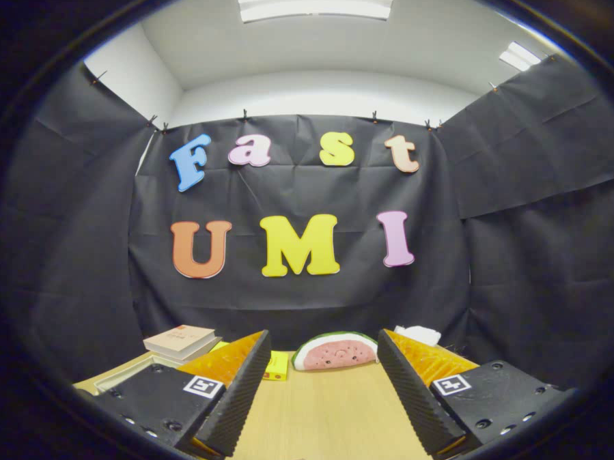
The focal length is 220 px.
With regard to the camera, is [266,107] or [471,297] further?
[266,107]

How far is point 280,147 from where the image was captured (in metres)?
1.158

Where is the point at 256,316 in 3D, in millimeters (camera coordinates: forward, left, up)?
(924, 241, -450)

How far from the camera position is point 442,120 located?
1.256 meters

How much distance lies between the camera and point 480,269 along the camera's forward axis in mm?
866

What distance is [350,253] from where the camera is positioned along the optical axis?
102.2 centimetres

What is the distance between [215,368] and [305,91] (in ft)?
5.805

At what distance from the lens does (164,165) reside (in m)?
1.125

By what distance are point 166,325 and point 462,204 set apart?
1.797 meters

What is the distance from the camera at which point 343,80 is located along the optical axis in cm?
136.3

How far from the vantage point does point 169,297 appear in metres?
0.904

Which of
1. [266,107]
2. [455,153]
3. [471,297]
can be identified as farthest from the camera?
[266,107]

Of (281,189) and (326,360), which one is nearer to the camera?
(326,360)

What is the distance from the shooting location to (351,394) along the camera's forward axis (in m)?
0.426

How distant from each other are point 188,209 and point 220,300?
0.558m

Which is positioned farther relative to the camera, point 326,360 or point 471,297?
point 471,297

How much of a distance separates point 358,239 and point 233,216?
630mm

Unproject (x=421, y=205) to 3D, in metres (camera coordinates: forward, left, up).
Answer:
(1.069, -0.613, 0.155)

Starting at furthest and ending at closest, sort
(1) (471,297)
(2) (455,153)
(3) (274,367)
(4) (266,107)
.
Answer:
1. (4) (266,107)
2. (2) (455,153)
3. (1) (471,297)
4. (3) (274,367)

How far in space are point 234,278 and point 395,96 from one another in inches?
71.17

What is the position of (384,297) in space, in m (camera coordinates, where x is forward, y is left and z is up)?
(0.969, -0.369, -0.377)

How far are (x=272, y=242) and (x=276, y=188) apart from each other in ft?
1.017

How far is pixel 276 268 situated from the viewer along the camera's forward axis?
0.992 metres
